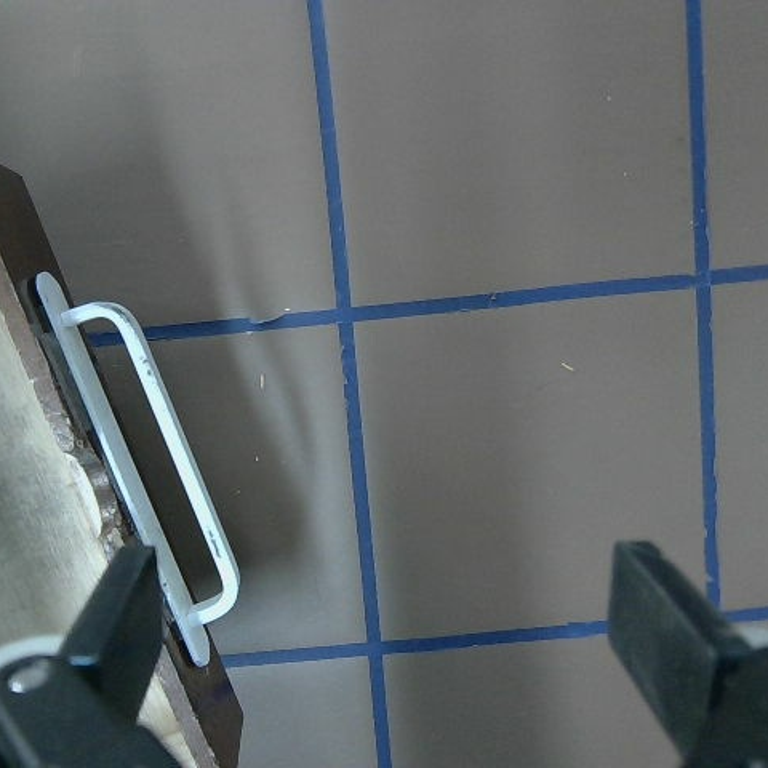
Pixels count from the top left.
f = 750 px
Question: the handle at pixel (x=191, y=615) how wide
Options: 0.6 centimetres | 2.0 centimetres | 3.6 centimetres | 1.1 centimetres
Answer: 3.6 centimetres

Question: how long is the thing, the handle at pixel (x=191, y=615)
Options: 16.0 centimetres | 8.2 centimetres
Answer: 16.0 centimetres

